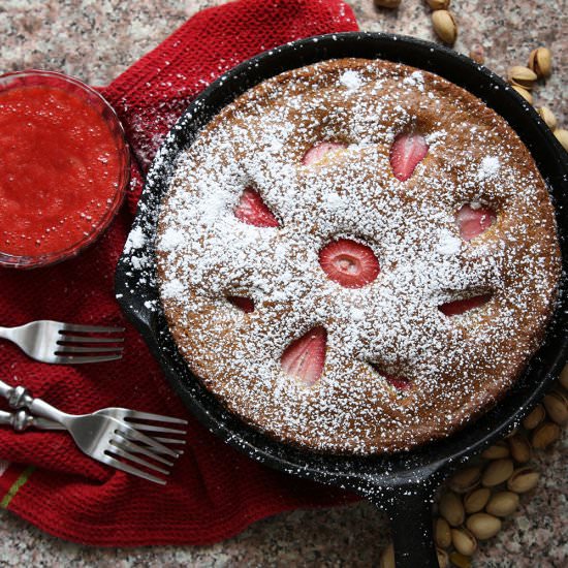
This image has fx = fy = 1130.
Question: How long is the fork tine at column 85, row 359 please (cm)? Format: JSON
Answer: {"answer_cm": 4}

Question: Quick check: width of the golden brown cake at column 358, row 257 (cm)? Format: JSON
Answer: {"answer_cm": 23}

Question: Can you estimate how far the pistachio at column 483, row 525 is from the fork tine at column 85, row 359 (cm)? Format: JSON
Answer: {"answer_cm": 26}

